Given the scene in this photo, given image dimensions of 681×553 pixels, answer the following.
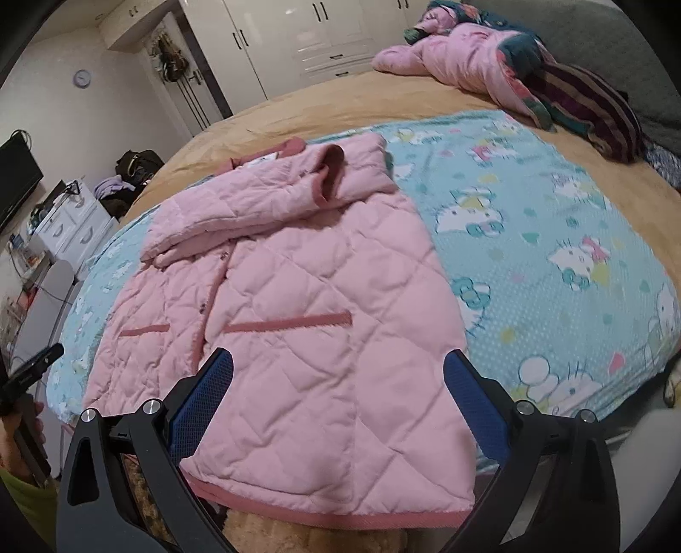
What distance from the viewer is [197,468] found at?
16.7 centimetres

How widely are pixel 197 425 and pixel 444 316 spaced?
18.7cm

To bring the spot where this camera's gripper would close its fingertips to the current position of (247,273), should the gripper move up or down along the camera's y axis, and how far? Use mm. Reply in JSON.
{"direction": "up", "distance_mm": 45}

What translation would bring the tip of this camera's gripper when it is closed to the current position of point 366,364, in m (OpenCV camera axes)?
(0.021, 0.029, 0.066)

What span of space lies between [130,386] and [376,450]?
0.319 meters

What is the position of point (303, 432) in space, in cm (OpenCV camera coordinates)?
(-2.6, 11.3, 16.9)

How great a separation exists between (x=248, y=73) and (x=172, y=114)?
1.369 metres

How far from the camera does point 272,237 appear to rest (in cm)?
34.9

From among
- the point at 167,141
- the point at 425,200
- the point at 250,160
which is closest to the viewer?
the point at 425,200

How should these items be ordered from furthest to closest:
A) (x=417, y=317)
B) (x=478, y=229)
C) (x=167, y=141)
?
(x=167, y=141) → (x=478, y=229) → (x=417, y=317)

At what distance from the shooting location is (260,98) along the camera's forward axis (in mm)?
2091

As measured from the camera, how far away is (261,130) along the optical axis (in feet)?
2.808

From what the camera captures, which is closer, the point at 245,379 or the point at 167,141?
the point at 245,379

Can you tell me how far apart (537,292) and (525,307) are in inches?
1.03

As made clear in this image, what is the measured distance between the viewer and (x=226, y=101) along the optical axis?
6.930 ft

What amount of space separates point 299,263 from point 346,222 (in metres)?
0.079

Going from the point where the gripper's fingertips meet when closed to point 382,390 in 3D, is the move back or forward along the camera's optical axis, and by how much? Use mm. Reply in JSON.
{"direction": "forward", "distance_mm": 46}

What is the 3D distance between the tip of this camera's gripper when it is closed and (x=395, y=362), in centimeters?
7.7

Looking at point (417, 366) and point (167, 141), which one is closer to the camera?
point (417, 366)

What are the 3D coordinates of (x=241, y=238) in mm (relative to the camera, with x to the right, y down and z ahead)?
(-149, -64, 379)

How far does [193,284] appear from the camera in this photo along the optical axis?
339 mm

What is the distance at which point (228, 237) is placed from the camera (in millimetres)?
375

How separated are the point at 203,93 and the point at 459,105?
2.857 m

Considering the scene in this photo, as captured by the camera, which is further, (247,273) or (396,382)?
(247,273)

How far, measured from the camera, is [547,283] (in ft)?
0.703

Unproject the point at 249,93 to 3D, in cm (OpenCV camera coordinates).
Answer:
(-90.2, -187.9, 202.8)

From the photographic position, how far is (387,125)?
0.549 metres
